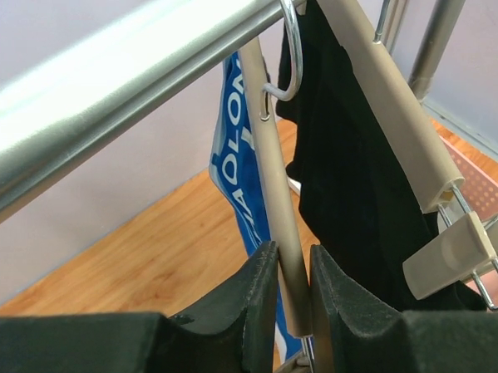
How big is the gap between the gripper tips and the bar @ x=11, y=144? (in mm) Approx. 104 mm
